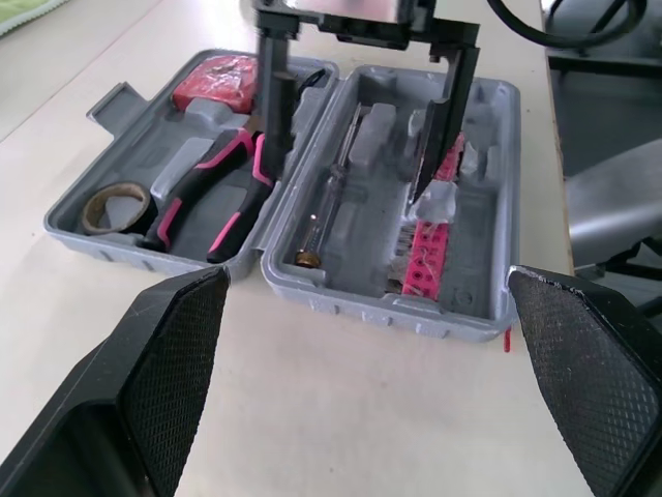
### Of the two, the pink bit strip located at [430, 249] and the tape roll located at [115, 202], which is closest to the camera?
The pink bit strip sits closer.

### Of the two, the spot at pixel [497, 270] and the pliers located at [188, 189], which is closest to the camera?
The spot at pixel [497, 270] sits closer.

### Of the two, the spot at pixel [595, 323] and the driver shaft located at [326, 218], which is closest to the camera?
The spot at pixel [595, 323] sits closer.

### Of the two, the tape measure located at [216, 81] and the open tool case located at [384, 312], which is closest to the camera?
The open tool case sits closer.

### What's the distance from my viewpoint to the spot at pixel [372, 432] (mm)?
Roughly 169 mm.

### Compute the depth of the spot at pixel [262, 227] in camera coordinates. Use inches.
Looks like 8.6 in.

